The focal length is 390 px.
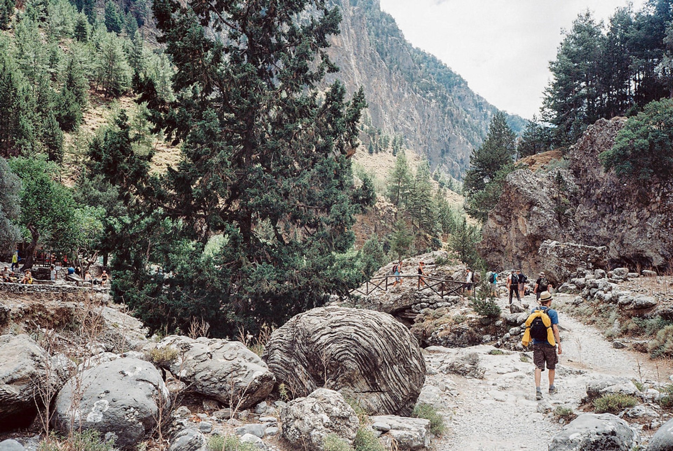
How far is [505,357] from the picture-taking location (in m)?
11.2

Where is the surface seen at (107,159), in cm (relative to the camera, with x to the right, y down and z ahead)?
(-620, -180, 1069)

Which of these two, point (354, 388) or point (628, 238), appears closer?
point (354, 388)

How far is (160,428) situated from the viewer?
4.32 meters

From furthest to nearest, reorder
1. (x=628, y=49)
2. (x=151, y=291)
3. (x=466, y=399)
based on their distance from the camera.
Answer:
(x=628, y=49)
(x=151, y=291)
(x=466, y=399)

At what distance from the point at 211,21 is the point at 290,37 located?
3067mm

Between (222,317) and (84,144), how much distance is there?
5186 cm

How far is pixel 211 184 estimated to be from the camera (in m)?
11.0

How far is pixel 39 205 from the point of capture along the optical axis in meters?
29.3

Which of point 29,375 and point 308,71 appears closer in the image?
point 29,375

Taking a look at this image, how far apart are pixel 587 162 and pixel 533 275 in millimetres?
7700

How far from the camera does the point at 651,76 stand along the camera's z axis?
3184cm

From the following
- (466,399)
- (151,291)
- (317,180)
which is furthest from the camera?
(317,180)

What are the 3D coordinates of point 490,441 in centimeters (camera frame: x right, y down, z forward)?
(236, 331, 605)

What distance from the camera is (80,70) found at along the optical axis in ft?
208

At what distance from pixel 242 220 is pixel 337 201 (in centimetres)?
312

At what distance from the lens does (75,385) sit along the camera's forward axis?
441 cm

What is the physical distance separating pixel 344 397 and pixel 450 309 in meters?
12.6

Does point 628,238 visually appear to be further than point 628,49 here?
No

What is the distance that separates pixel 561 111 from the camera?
36.8 meters

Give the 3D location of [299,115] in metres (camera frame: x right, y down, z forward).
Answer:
(-1.28, -3.78, 13.58)

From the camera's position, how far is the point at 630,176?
66.8 ft

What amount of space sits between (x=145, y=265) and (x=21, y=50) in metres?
70.3
